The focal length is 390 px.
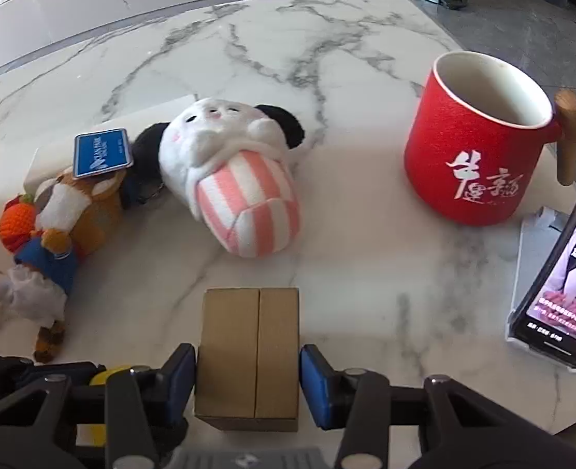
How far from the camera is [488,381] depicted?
0.646 ft

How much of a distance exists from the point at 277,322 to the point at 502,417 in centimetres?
9.2

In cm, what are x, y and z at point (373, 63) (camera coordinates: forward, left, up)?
(37.3, -9.2, 17.9)

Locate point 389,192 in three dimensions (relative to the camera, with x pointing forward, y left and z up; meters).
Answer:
(0.275, -0.074, 0.031)

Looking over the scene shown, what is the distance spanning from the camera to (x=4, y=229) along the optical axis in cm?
22.9

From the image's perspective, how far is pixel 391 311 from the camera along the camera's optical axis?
0.740 feet

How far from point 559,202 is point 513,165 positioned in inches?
4.52

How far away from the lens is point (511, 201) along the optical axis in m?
0.226

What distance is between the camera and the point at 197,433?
0.188m

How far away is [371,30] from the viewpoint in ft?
1.368

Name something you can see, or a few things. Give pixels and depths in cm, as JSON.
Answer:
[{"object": "small cardboard box", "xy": [249, 357], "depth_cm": 13.6}, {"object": "striped plush panda", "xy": [234, 176], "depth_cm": 20.6}, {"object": "red mug", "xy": [478, 150], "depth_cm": 20.0}, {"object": "brown plush toy", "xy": [58, 233], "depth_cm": 19.6}]

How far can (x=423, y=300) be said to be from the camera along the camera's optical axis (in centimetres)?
22.8

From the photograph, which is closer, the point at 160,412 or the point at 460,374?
the point at 160,412

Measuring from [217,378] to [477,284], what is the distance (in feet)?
0.594

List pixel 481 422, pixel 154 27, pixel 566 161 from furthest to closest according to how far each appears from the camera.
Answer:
pixel 154 27, pixel 566 161, pixel 481 422

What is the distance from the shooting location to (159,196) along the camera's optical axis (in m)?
0.282

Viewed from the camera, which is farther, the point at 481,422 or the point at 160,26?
the point at 160,26

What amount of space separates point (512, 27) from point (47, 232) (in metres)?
1.829
